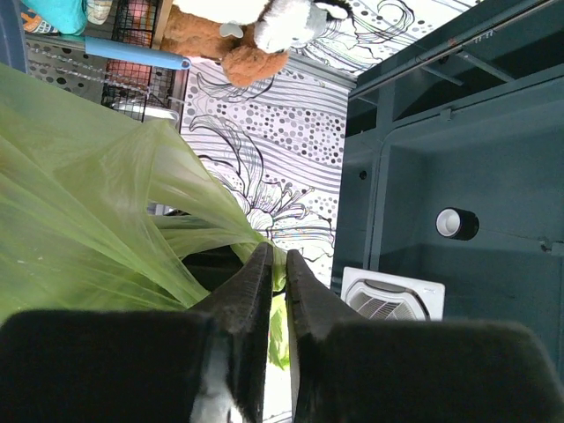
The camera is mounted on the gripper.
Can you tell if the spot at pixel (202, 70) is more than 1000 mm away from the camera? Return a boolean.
false
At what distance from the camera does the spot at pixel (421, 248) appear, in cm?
327.8 cm from the camera.
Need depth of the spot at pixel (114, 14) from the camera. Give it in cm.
Around 65.2 cm.
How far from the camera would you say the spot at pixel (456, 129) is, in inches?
It's 111.3 in away.
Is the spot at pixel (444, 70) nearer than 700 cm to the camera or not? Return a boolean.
true
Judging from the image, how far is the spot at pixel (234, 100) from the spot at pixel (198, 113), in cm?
I'd say 10.6 cm.
